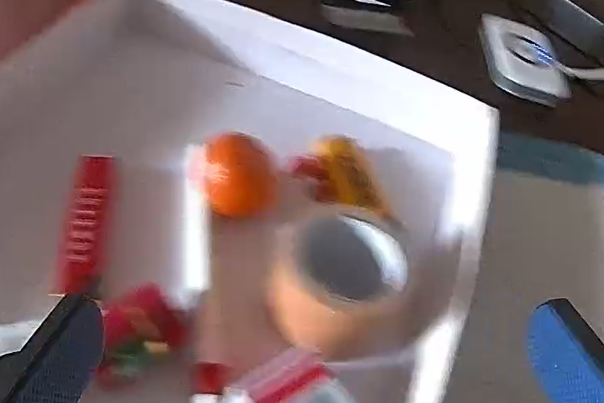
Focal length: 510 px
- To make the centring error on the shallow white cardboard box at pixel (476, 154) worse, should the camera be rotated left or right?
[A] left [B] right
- A
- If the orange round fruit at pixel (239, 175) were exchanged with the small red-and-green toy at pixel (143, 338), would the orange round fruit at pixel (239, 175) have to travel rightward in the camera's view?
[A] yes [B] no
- B
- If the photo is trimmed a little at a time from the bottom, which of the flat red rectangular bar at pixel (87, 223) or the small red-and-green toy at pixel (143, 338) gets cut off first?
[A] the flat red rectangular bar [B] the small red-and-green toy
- B
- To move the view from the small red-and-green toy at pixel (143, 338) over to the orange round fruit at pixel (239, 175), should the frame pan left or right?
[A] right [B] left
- A
